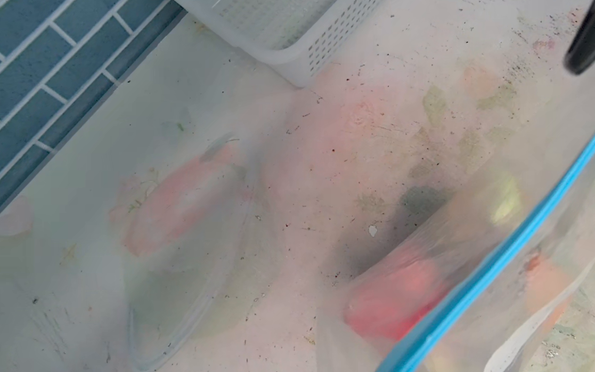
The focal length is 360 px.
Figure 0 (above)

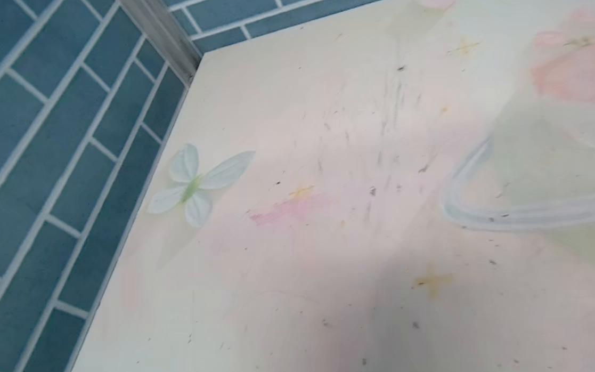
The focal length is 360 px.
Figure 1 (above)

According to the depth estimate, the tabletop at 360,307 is 23 cm from the camera.
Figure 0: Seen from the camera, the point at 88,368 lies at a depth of 43 cm.
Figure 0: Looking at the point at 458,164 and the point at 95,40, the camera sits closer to the point at 458,164.
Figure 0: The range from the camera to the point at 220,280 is 42 cm.
